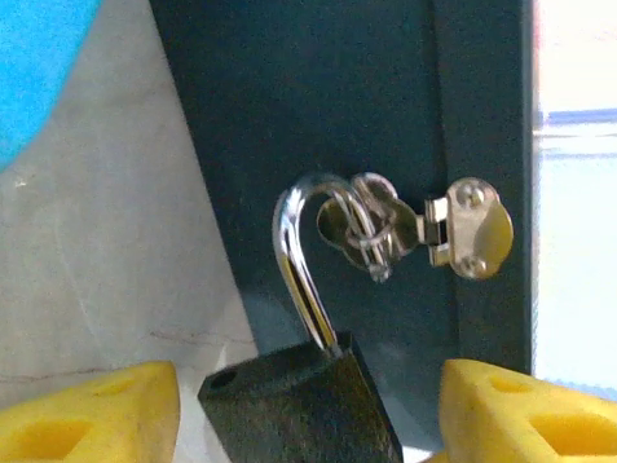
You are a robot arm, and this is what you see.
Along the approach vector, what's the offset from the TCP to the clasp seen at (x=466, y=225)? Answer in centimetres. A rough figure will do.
roughly 2 centimetres
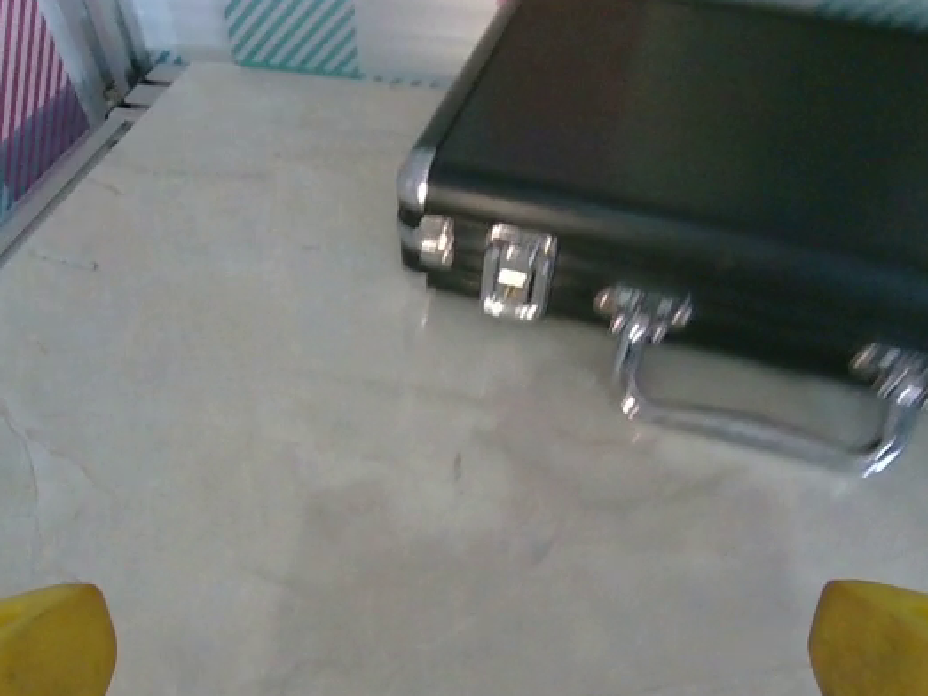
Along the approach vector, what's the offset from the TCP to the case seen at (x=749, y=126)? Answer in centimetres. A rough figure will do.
roughly 22 centimetres
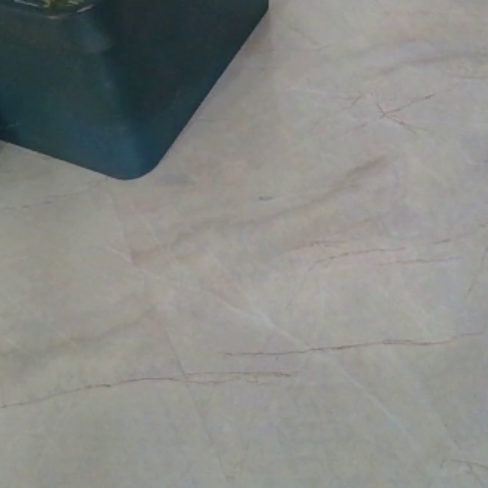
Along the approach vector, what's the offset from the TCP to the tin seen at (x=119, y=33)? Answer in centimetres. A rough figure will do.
roughly 11 centimetres
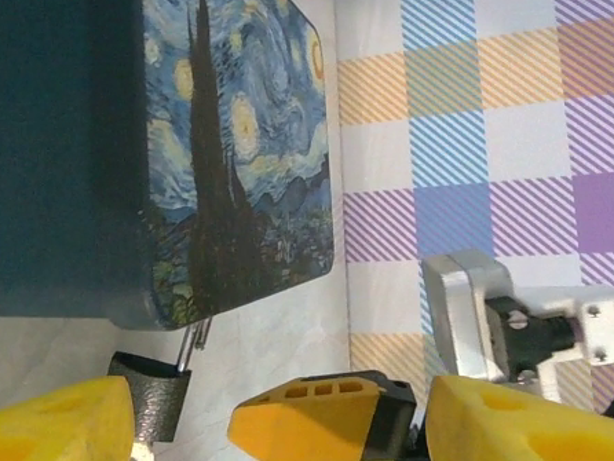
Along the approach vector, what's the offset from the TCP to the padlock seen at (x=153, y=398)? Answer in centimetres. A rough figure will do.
roughly 8 centimetres
